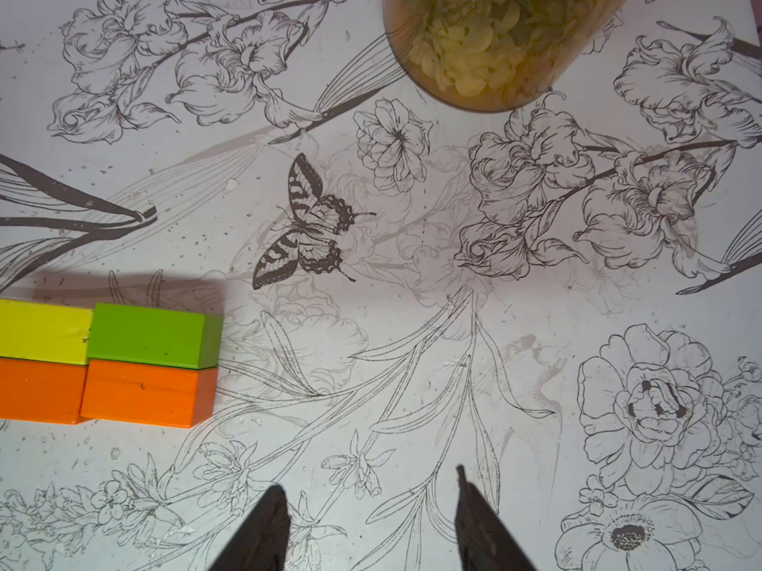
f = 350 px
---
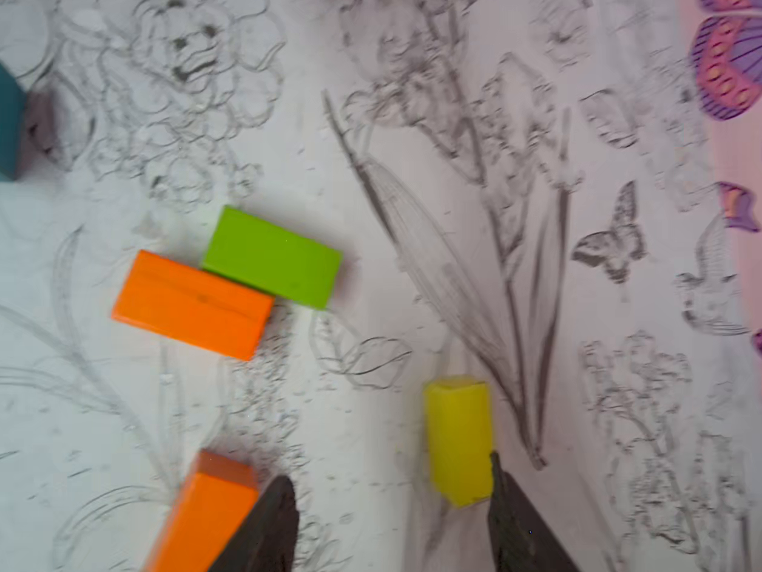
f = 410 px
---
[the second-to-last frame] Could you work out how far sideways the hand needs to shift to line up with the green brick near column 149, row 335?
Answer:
Left by 12.6 centimeters
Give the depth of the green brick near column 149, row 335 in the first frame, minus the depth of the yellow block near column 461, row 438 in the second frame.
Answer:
-3.3 centimeters
